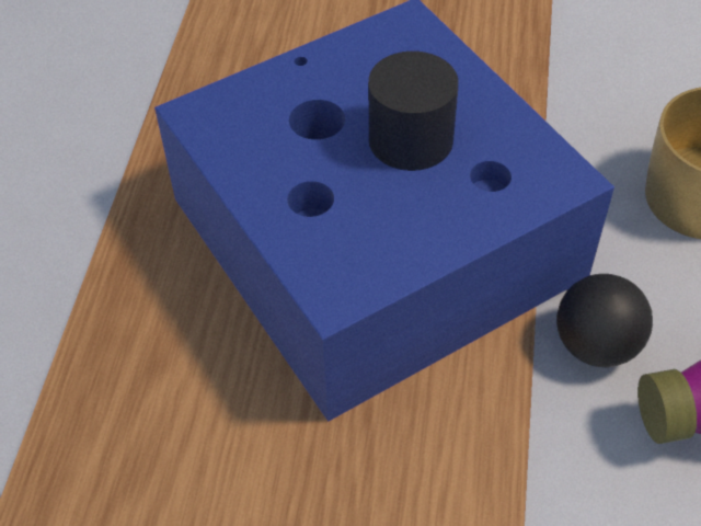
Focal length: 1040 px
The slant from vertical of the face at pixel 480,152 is 90 deg.
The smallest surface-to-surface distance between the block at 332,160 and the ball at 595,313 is 1.1 cm.
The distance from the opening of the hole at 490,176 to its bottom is 1.3 cm.
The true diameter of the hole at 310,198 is 2.1 cm.
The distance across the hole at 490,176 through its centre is 1.9 cm.
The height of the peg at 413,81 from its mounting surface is 3.6 cm.
